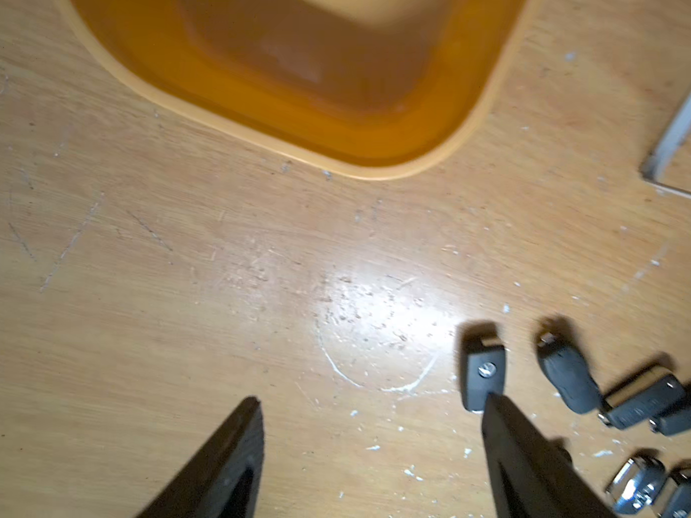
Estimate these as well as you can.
Prompt: Direction check: does moving the car key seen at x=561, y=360 to the shallow yellow plastic tray seen at x=324, y=35 mean going left or right in the image?
Response: left

Prompt: Using the car key as the origin, is the shallow yellow plastic tray seen at x=324, y=35 up or down along the image's vertical axis?
Response: up

Prompt: Would the robot find the car key too wide for its fingers, which open to 10 mm?
Response: Yes

